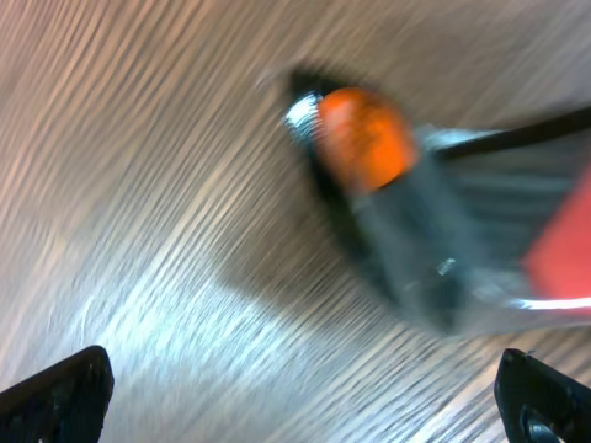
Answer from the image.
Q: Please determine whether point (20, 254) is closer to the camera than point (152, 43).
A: no
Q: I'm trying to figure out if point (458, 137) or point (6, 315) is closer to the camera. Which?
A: point (458, 137)
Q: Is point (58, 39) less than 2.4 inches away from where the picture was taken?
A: no
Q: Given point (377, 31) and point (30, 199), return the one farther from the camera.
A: point (30, 199)
